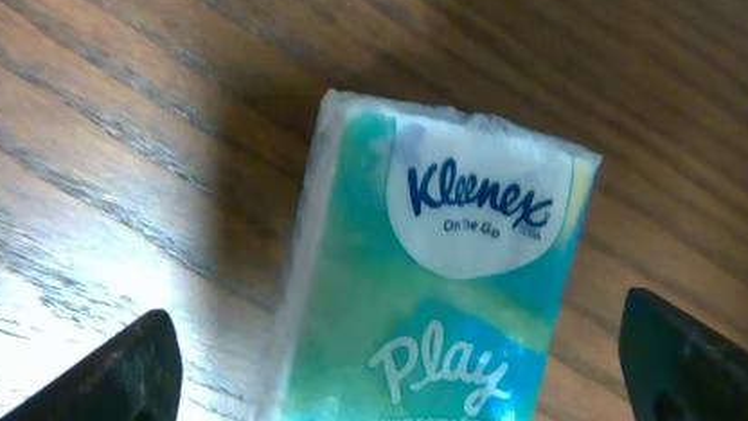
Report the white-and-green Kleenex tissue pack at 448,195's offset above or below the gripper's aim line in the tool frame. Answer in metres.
up 0.022 m
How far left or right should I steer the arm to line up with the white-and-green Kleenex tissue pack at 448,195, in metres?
right 0.011 m
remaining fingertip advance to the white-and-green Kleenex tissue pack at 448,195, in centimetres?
1.3 cm
